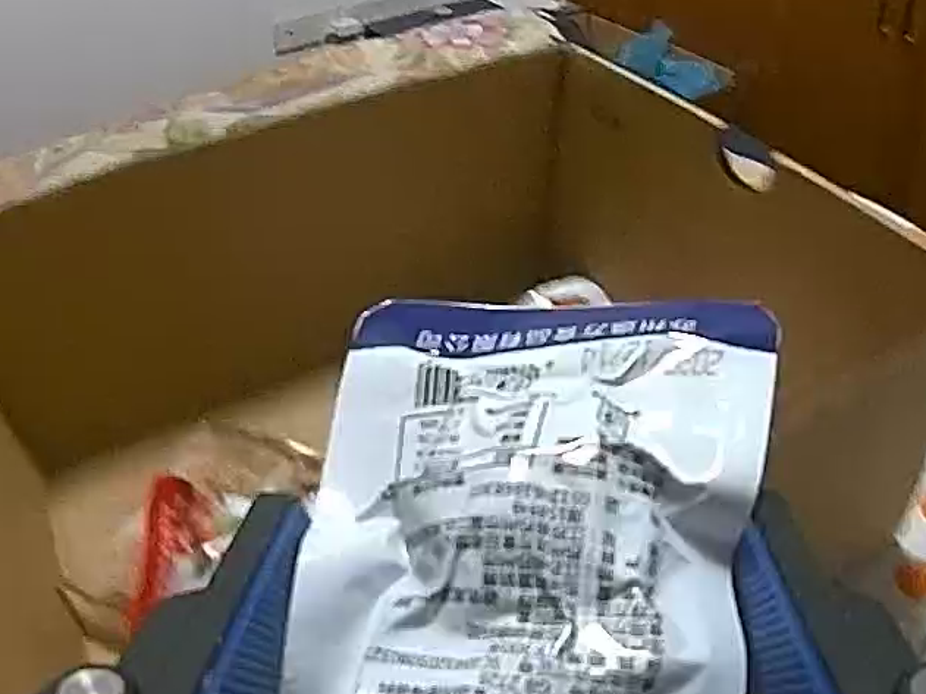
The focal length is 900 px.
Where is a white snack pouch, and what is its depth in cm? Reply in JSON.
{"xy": [511, 615], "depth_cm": 10.3}
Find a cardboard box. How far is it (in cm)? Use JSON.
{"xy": [71, 330], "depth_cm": 33.9}
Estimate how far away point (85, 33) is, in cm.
184.8
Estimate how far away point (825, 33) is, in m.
1.638
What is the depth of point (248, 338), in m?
0.390
